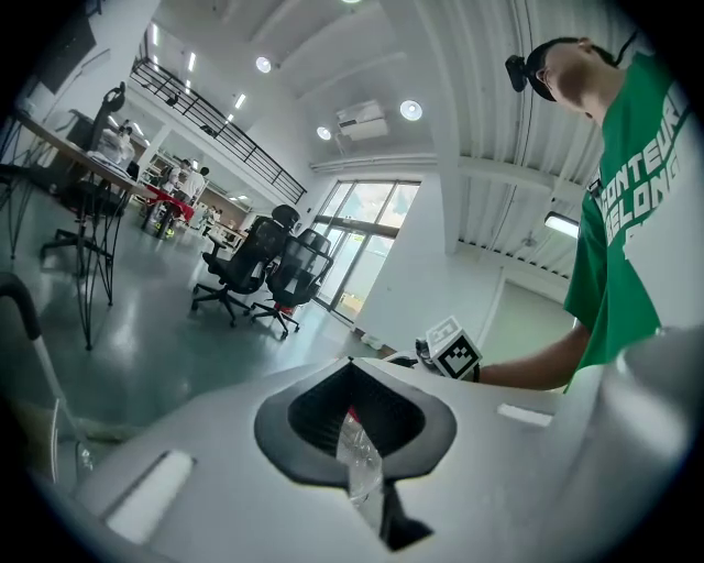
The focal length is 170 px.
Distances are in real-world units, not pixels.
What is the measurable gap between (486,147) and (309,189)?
256.26 inches

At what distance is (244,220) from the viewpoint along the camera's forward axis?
21.280 feet

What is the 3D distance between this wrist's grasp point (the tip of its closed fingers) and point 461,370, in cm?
19.6

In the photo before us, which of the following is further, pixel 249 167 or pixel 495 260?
pixel 249 167

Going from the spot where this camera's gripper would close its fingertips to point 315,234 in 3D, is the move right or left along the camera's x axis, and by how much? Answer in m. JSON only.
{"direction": "left", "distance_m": 0.352}

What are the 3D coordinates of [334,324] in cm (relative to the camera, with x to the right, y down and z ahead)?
(-35.3, 98.2, 336.9)

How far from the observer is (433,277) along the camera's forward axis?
3.082m

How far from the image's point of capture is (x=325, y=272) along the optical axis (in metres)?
1.699

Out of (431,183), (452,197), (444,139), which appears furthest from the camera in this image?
(431,183)

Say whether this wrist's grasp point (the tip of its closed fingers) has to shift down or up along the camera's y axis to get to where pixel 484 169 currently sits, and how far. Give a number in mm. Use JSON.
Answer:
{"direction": "up", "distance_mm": 1132}

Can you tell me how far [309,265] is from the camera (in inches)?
64.26

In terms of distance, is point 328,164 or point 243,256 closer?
point 243,256

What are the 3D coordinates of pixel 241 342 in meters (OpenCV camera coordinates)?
(-0.893, 0.526, 1.157)

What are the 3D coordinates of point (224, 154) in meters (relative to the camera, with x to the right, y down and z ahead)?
(-3.692, -3.590, 3.482)

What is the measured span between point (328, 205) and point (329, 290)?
3340 millimetres

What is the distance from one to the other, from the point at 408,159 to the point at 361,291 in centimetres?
378.3

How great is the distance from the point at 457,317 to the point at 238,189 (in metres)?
7.648

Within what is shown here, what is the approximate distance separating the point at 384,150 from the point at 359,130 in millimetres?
969

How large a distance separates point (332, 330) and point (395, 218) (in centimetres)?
325.9

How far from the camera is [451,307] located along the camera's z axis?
2764mm

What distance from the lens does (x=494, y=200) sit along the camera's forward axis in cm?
162.9

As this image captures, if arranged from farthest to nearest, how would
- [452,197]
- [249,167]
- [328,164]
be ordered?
[328,164]
[249,167]
[452,197]

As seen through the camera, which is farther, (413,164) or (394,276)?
(413,164)

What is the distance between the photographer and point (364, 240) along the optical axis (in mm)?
4542

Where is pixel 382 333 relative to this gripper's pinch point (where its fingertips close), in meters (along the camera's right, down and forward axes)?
(0.600, 1.080, 3.127)

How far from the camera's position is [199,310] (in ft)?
3.788

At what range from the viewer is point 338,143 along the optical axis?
480.2 cm
